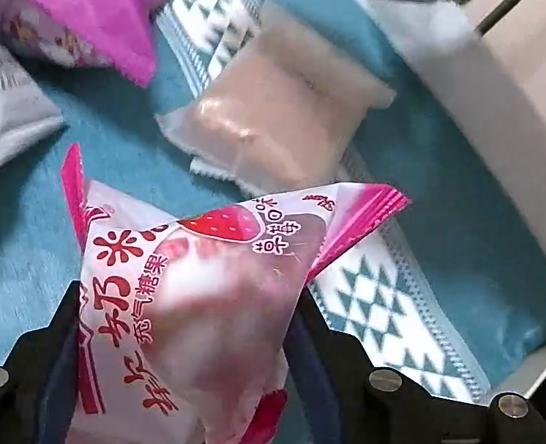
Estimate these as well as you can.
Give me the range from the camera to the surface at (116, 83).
approximately 21.1 cm
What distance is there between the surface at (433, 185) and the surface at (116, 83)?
approximately 18.7 cm
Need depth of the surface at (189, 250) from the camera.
approximately 10.9 cm
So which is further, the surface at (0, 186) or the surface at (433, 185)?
the surface at (433, 185)
